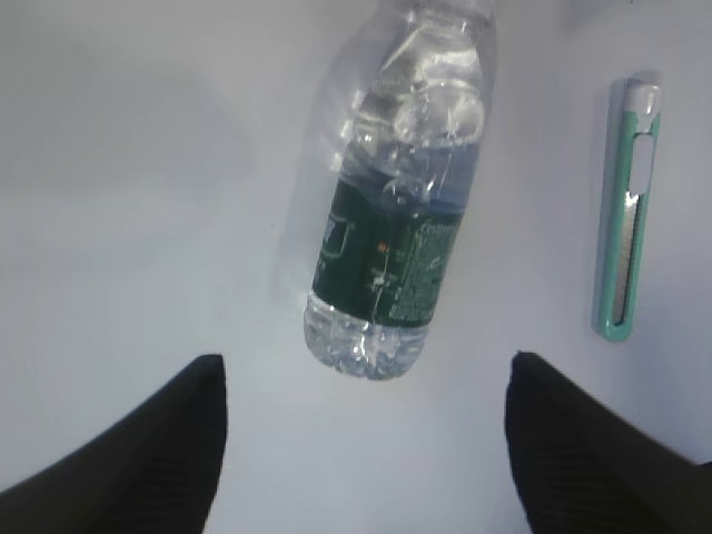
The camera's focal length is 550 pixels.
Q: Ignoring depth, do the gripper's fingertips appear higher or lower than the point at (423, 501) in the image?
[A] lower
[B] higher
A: B
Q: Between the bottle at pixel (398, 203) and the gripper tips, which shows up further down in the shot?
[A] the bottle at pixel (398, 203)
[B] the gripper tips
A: B
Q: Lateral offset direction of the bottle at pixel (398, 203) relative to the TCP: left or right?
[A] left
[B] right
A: B
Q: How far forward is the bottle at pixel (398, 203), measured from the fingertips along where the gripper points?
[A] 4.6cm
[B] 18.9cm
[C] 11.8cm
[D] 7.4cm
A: C
